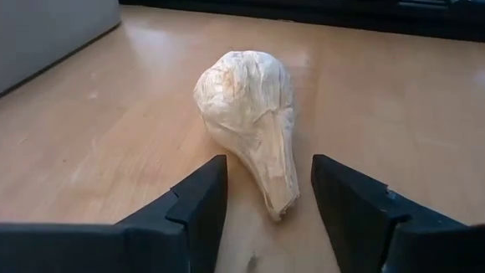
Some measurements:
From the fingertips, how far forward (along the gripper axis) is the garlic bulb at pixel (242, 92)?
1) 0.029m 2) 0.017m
2) 0.017m

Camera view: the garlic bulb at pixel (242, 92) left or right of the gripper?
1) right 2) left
2) left

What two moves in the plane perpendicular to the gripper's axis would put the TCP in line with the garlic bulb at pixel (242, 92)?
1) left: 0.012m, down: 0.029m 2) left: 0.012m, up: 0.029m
2) left: 0.012m, up: 0.029m

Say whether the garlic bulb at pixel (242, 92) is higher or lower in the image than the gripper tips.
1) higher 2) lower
1) higher

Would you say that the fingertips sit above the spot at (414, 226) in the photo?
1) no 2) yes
2) yes

